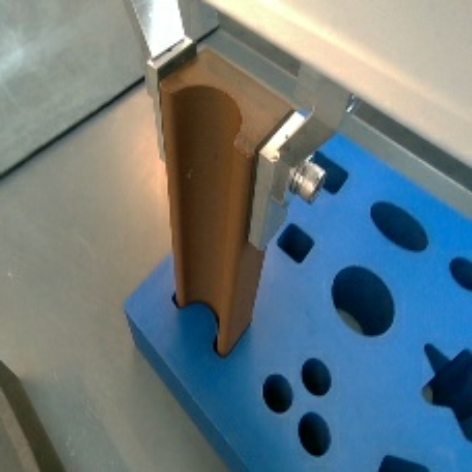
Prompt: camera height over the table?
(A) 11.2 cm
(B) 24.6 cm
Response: B

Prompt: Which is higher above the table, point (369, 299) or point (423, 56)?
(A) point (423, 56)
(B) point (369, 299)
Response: A

